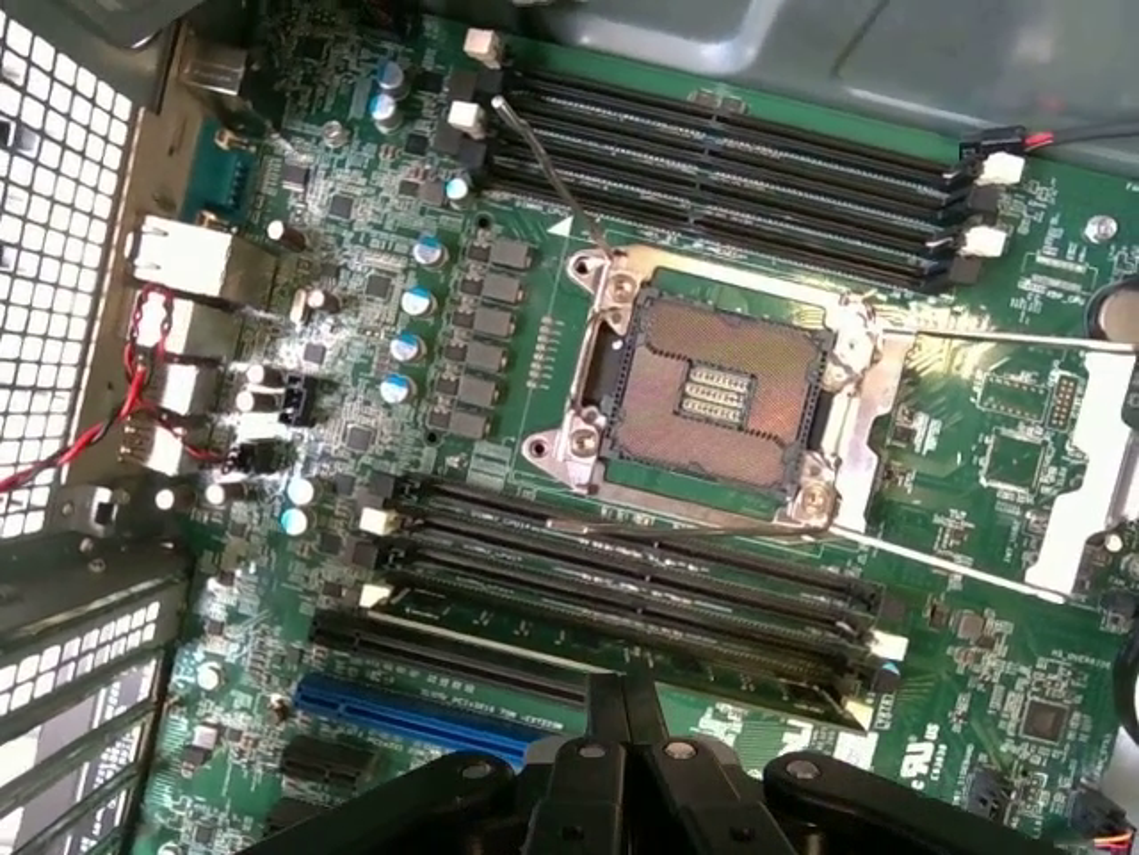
<question>Reading the image line by line, starting at the top like a page of text, which of the CPU socket seen at (712,382) or the ram seen at (767,663) comes later?</question>
<answer>The ram</answer>
<question>If you convert top-origin pixel y to y-up coordinates using y' = height - y, which has the smaller y', the CPU socket seen at (712,382) or the ram seen at (767,663)?</question>
<answer>The ram</answer>
